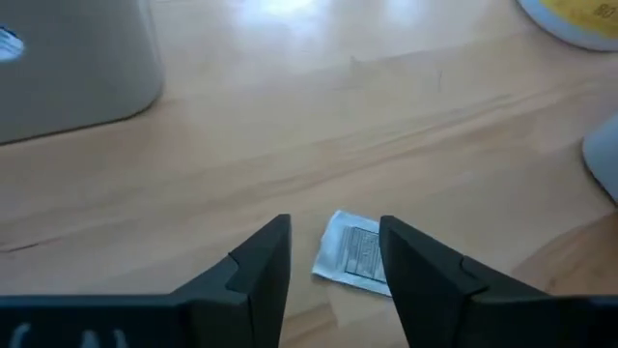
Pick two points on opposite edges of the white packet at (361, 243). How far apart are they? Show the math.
Real size ≈ 3.2 cm
Edges: (350, 284), (369, 219)
Apparent size = √((369 − 350)² + (284 − 219)²) = 68 px
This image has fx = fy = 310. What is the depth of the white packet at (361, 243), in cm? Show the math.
Distance from the camera = focal length × real size ÷ apparent size = 310 × 3.2 ÷ 68 = 14.6 cm
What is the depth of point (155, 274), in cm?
12.9
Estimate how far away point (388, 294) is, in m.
0.139
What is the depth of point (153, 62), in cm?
15.0
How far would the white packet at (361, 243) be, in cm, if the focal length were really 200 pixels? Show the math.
Distance from the camera = focal length × real size ÷ apparent size = 200 × 3.2 ÷ 68 = 9.4 cm
